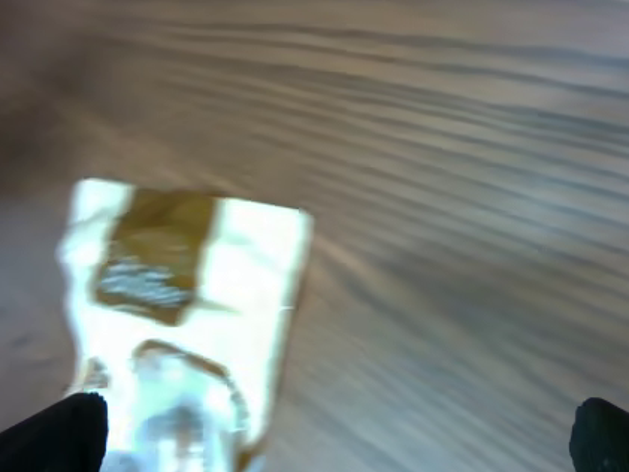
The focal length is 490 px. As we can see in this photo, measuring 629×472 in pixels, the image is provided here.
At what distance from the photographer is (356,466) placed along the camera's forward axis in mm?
213

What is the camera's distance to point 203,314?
22.2cm

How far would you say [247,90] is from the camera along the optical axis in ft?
0.741

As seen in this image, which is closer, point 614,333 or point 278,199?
point 614,333

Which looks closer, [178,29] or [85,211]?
[178,29]

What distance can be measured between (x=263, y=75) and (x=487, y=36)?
0.323ft

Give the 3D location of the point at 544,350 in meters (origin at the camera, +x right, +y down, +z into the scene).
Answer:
(0.083, 0.041, 0.168)

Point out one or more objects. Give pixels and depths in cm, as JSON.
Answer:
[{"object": "pouch", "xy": [181, 335], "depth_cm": 22.4}]

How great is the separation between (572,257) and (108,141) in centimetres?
24.2

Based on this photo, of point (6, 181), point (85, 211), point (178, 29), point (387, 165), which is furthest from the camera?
point (6, 181)

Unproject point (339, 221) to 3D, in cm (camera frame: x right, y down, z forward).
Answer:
(1.1, -0.6, 20.7)

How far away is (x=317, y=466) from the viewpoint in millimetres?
224

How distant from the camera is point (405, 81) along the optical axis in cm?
18.7

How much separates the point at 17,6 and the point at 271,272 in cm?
24.5

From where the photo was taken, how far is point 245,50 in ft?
0.736

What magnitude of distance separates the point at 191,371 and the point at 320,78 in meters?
0.144

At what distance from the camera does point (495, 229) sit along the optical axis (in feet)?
0.571

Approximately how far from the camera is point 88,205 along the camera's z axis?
288mm
